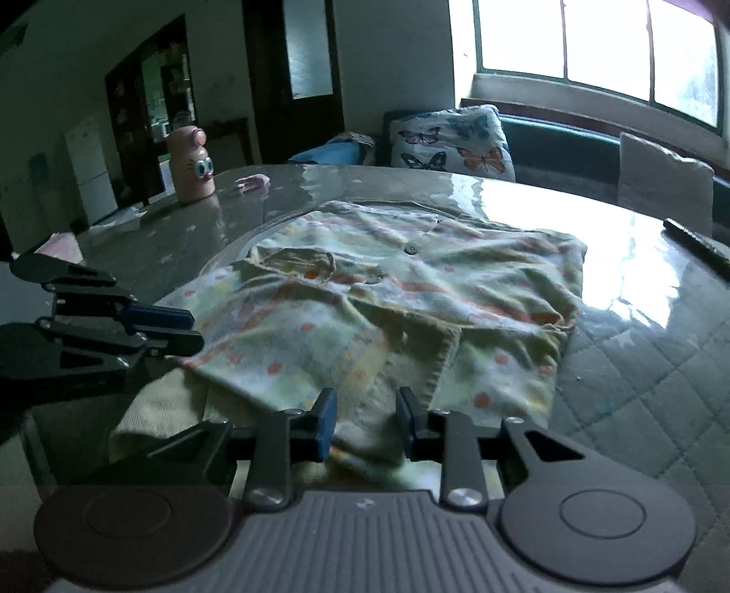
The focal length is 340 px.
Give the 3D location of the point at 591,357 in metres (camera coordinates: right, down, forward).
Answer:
(0.155, 0.028, 0.191)

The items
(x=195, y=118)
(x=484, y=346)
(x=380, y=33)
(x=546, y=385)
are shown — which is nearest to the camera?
(x=546, y=385)

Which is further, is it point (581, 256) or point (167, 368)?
point (581, 256)

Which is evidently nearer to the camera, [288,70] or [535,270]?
[535,270]

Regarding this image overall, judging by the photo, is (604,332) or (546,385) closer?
(546,385)

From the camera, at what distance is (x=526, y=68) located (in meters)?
1.84

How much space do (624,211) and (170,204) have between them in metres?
0.87

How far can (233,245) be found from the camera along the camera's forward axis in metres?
0.38

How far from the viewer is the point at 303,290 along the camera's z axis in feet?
0.81

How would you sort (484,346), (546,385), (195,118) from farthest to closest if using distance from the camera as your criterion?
(195,118) > (484,346) > (546,385)

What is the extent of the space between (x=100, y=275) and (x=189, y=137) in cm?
46.9

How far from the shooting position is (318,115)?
2.34 metres

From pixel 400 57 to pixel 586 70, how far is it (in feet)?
4.76

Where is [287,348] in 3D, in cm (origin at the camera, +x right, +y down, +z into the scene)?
(-4.5, 1.9, 19.6)

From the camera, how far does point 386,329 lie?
0.21 meters

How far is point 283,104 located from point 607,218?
292.1 centimetres

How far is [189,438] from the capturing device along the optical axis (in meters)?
0.08

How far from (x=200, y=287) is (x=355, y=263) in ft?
0.47

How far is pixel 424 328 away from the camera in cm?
20.5

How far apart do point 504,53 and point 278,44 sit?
73.47 inches

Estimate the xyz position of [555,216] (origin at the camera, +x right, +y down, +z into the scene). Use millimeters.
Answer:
(264, -137, 397)

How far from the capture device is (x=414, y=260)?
30.7cm

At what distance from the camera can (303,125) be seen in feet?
8.09
